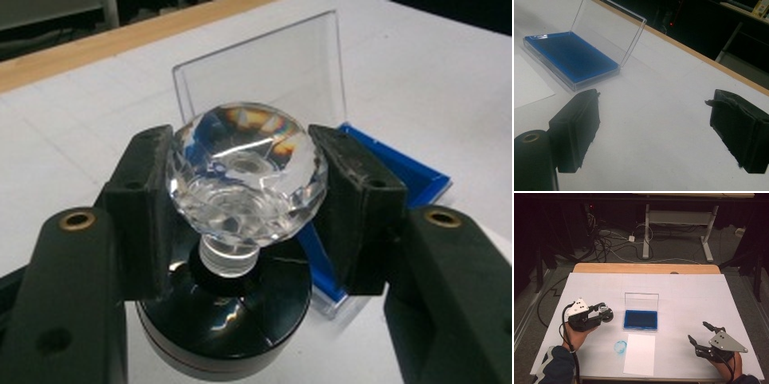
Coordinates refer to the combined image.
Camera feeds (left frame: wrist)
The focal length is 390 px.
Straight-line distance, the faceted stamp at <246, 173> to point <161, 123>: 0.24 metres.
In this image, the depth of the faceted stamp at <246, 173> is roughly 0.09 metres.
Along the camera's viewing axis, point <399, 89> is 0.39 metres out.
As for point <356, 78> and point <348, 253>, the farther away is point <356, 78>.
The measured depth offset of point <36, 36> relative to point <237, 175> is 1.40 metres.
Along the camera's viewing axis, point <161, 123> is 0.31 metres out.
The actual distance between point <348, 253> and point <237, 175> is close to 0.03 metres.
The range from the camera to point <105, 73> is 0.36 metres.
